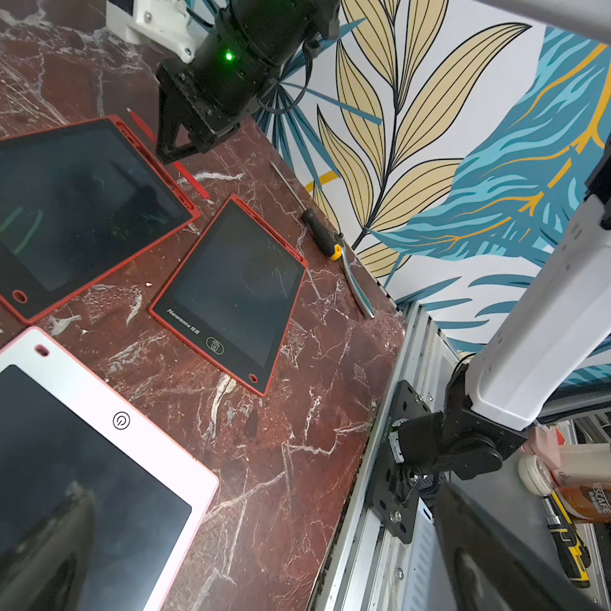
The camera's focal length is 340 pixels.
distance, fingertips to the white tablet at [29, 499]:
20.0 centimeters.
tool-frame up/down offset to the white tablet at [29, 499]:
11.1 centimeters down.
